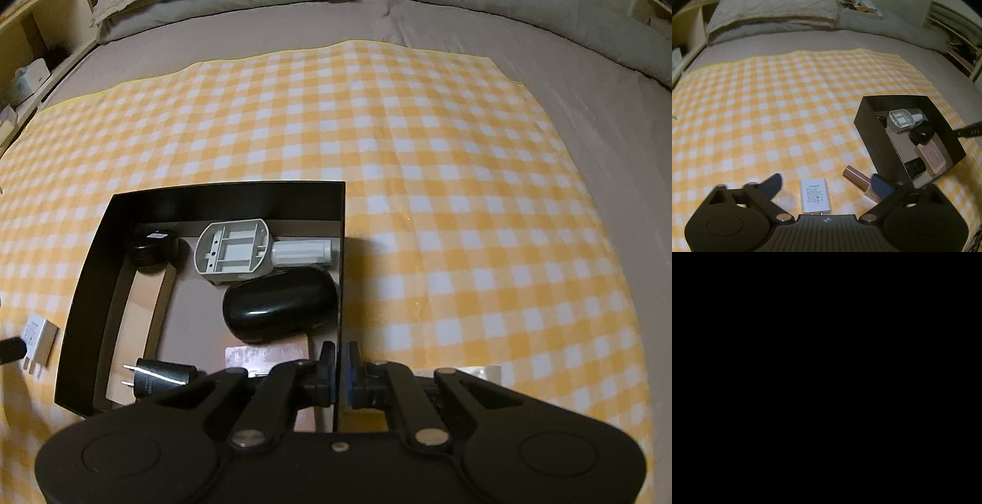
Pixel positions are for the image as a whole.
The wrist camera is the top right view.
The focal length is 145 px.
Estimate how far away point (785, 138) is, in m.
0.25
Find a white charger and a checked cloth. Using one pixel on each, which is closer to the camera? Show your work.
White charger: at (815, 196), depth ≈ 17.8 cm
Checked cloth: at (788, 108), depth ≈ 28.9 cm
Comparison: 17.8 < 28.9
Answer: white charger
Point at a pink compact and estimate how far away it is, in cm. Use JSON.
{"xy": [931, 158], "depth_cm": 24.8}
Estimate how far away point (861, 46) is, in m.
0.57
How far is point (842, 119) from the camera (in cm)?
29.3
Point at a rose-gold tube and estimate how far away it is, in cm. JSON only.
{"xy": [857, 178], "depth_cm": 20.9}
